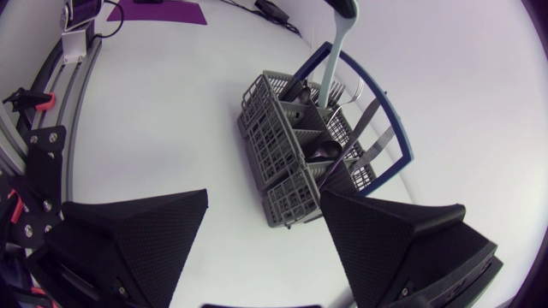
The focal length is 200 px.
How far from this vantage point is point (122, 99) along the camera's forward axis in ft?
0.87

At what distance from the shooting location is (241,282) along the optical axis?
0.21 metres

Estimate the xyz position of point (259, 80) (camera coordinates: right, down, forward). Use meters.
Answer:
(-0.010, -0.100, 0.297)

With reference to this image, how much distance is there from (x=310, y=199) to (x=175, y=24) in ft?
1.99

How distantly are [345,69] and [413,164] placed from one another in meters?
0.50

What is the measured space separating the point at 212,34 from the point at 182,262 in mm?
616

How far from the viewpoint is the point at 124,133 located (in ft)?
0.79

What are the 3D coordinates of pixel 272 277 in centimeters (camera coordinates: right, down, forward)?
(0.9, 19.0, 22.9)

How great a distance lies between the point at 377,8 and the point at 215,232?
95.1 cm

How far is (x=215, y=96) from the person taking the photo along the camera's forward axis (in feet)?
1.24

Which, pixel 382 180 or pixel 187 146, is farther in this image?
pixel 187 146

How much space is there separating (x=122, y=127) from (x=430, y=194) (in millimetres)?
911

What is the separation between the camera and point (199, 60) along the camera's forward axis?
16.58 inches

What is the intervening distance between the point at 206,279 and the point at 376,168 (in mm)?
552

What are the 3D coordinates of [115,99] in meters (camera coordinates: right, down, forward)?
(-0.263, -0.078, 0.258)

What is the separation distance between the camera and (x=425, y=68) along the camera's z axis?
0.49 meters

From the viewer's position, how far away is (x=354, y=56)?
728 millimetres

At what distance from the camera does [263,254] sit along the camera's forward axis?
24.6cm

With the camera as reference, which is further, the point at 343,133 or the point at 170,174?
the point at 343,133

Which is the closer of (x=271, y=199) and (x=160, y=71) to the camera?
(x=271, y=199)

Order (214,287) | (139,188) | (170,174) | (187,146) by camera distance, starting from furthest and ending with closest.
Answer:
(187,146)
(170,174)
(139,188)
(214,287)

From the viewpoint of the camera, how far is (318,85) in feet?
1.17

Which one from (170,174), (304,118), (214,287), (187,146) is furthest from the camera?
(304,118)
